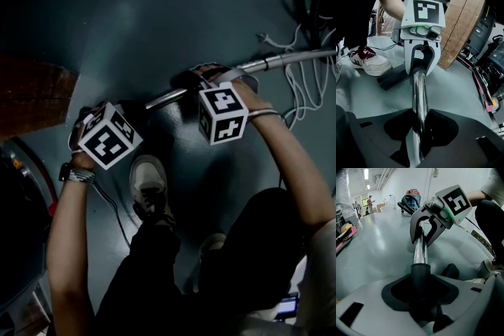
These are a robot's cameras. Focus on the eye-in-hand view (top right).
<question>How much more remote from the camera is the spot at pixel (411, 82) than the floor nozzle located at (390, 79)?
[A] 0.047 m [B] 0.022 m [C] 0.100 m [D] 0.010 m</question>
<answer>[A]</answer>
<question>What's the z-distance of the spot at pixel (451, 65) from the camera?
[A] 0.702 m [B] 0.378 m</question>
<answer>[B]</answer>
<question>What's the range from the camera to the spot at pixel (424, 98)?
[A] 0.057 m [B] 0.096 m</question>
<answer>[B]</answer>
<question>What is the distance between the spot at pixel (389, 54) and the floor nozzle located at (390, 79), measured point to point?
[A] 0.263 m [B] 0.381 m</question>
<answer>[A]</answer>
<question>How far is the spot at pixel (404, 83) from me, looking through this camera?
[A] 0.179 m [B] 0.104 m</question>
<answer>[A]</answer>
<question>Under 0.4 m from the camera, the spot at pixel (466, 102)?
[A] Yes [B] No</question>
<answer>[A]</answer>
<question>Is the gap between the camera and the spot at pixel (409, 92) smaller than 0.079 m?
[A] No [B] Yes</question>
<answer>[A]</answer>
